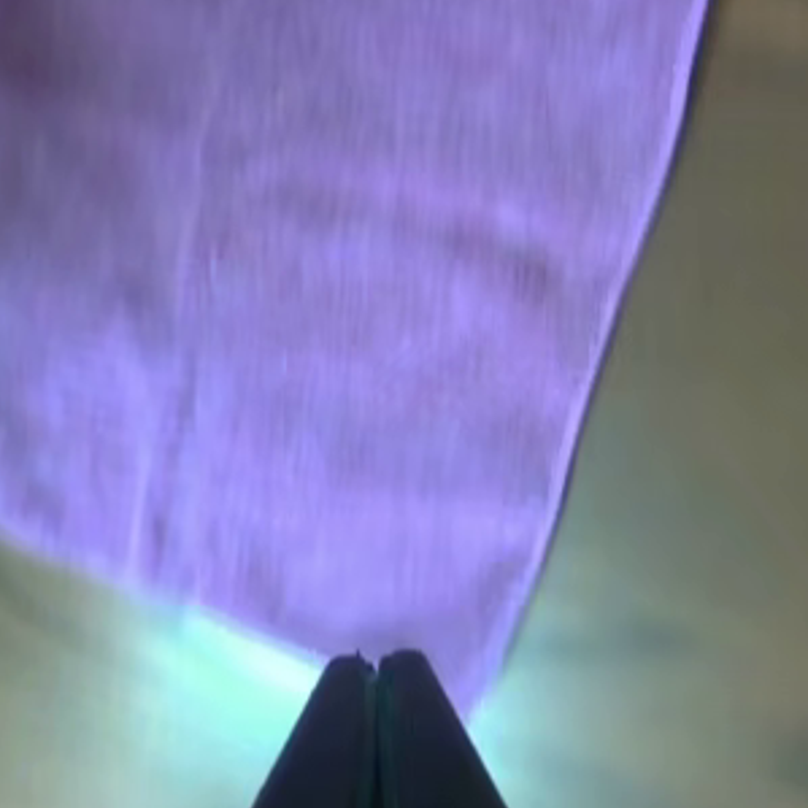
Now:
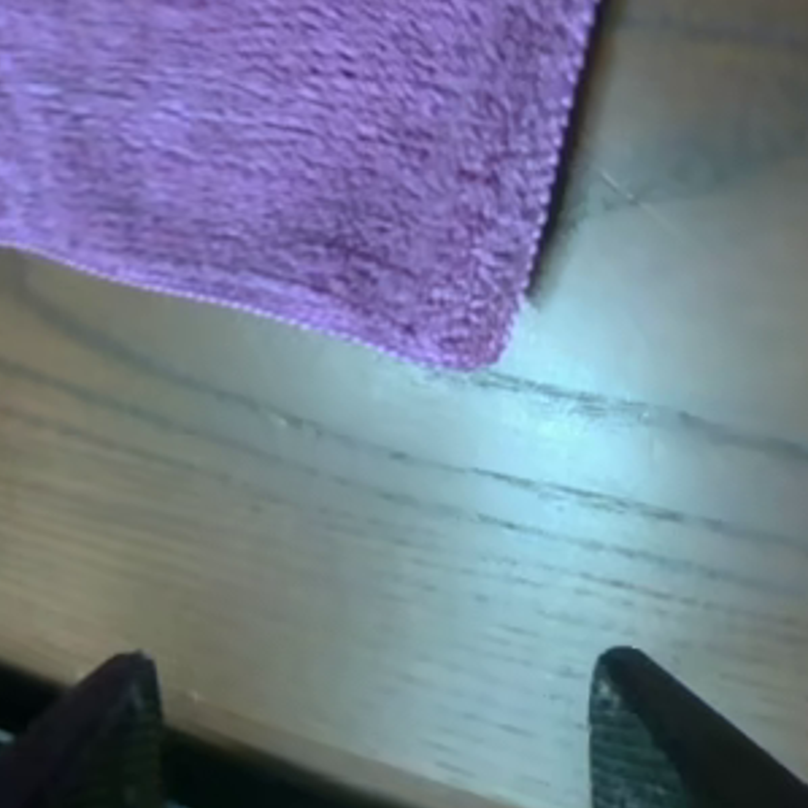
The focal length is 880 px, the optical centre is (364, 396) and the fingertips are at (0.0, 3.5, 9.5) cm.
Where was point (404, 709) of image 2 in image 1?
out of view
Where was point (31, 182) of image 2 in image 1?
[216, 579]
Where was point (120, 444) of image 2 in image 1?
[207, 738]
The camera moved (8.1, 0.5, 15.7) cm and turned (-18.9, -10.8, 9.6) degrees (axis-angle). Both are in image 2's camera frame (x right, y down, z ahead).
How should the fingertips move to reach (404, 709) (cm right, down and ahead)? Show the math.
Match in image 1: out of view, so can't triangulate
Depth ≈ 22.3 cm
Right of the camera = (x − centre x) × depth / focal length = (404 − 364) × 22.3 / 880 = 1.0 cm
Down from the camera = (y − centre y) × depth / focal length = (709 − 396) × 22.3 / 880 = 7.9 cm
From the fingertips = (right, down, depth) − fingertips = (1.0, 7.9, 22.3) − (0.0, 3.5, 9.5) = (1.0, 4.4, 12.8) cm
Is that point where the fingertips would close? no
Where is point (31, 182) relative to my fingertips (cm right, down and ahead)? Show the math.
Match in image 1: (216, 579)
Lens distortion: small
Corrected for the turn = (216, 579) rotated by (18.9, 10.8, -9.6) degrees = (392, 293)
Parallax in x = 392 − 31 = 361 px
Pixels from centre = 392 − 364 = 28 px
Depth = (focal length × move right − pixels from centre × move ahead) / parallax = (880 × 8.1 − 28 × 15.7) / 361 = (7128 − 439.6) / 361 = 6688.4 / 361 = 18.5 cm
Right of the camera = (x − centre x) × depth / focal length = (31 − 364) × 18.5 / 880 = -7.0 cm
Down from the camera = (y − centre y) × depth / focal length = (182 − 396) × 18.5 / 880 = -4.5 cm
From the fingertips = (right, down, depth) − fingertips = (-7.0, -4.5, 18.5) − (0.0, 3.5, 9.5) = (-7.0, -8.0, 9.0) cm
Is that point where the fingertips would close? no
